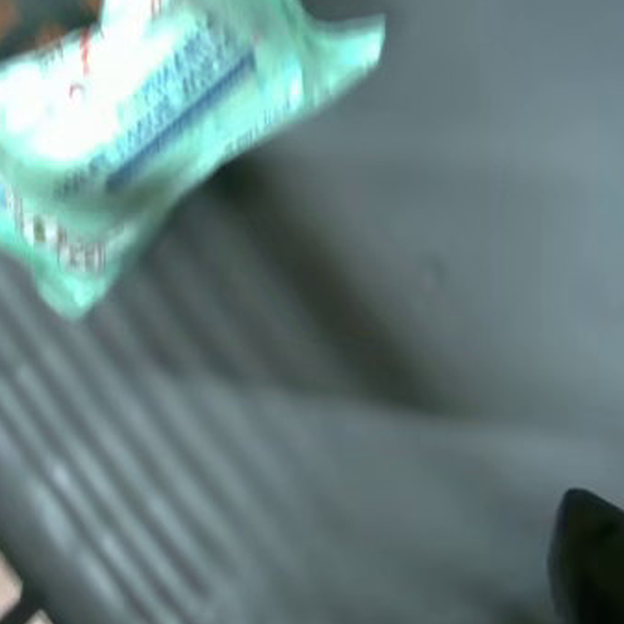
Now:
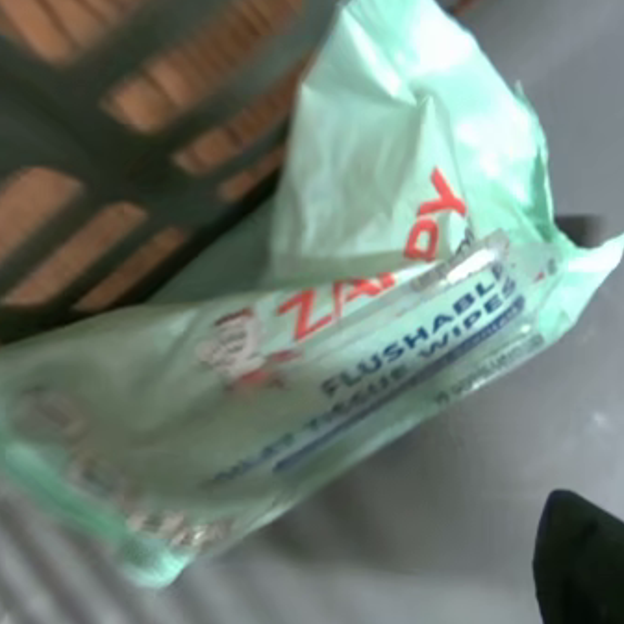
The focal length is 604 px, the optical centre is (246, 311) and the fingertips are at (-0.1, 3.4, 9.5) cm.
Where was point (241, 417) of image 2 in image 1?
[63, 134]
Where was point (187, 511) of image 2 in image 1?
[58, 220]
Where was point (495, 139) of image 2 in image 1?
out of view
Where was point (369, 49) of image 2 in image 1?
out of view
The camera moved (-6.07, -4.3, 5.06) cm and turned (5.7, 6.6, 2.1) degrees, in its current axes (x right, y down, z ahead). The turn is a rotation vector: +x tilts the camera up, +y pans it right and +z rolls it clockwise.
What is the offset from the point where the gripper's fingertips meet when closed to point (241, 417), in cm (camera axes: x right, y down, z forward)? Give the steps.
In image 1: (63, 134)
Lens distortion: small
Without the rotation = (63, 134) rotated by (-5.7, -6.6, -2.1) degrees = (-16, 200)
Disparity in x = -16 - 241 = -257 px
Pixels from centre = -16 - 246 = -262 px
Depth = (focal length · move right - pixels from centre · move ahead) / disparity = (604 · (-6.07) - (-262) · 5.06) / (-257) = (-3666.28 - (-1325.72)) / (-257) = -2340.56 / (-257) = 9.1 cm
Right of the camera = (x - centre x) · depth / focal length = (241 - 246) · 9.1 / 604 = -0.1 cm
Down from the camera = (y - centre y) · depth / focal length = (417 - 311) · 9.1 / 604 = 1.6 cm
Offset = (right, down, depth) - fingertips = (-0.1, 1.6, 9.1) - (-0.1, 3.4, 9.5) = (0.0, -1.8, -0.4) cm
If I closed now, would that point be between the fingertips? maybe
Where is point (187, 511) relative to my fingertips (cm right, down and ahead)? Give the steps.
In image 1: (58, 220)
Lens distortion: small
Without the rotation = (58, 220) rotated by (-5.7, -6.6, -2.1) degrees = (-22, 287)
Disparity in y = 287 - 511 = -224 px
Pixels from centre = 287 - 311 = -24 px
Depth = (focal length · move down - pixels from centre · move ahead) / disparity = (604 · (-4.3) - (-24) · 5.06) / (-224) = (-2597.2 - (-121.44)) / (-224) = -2475.76 / (-224) = 11.1 cm
Right of the camera = (x - centre x) · depth / focal length = (187 - 246) · 11.1 / 604 = -1.1 cm
Down from the camera = (y - centre y) · depth / focal length = (511 - 311) · 11.1 / 604 = 3.7 cm
Offset = (right, down, depth) - fingertips = (-1.1, 3.7, 11.1) - (-0.1, 3.4, 9.5) = (-1.0, 0.3, 1.6) cm
If I closed now, would that point be between the fingertips? maybe
